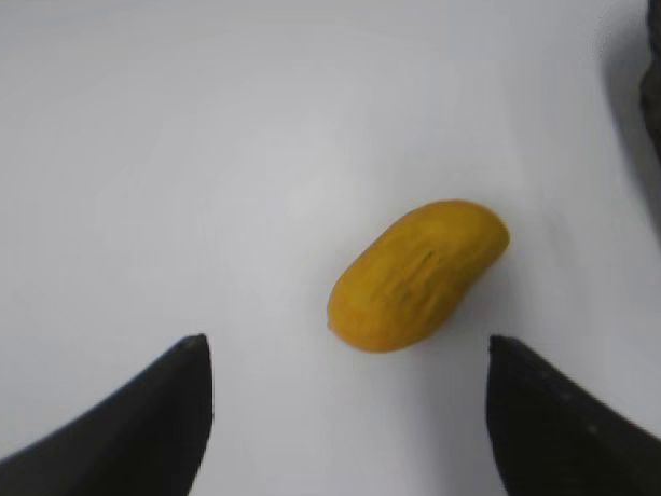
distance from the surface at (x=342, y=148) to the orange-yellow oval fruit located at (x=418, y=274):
10 centimeters
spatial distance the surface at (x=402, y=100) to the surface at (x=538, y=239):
12 centimeters
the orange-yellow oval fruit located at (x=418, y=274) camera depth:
28 centimeters
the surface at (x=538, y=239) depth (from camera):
32 centimeters
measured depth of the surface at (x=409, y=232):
29 centimeters
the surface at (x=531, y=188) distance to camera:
32 centimeters
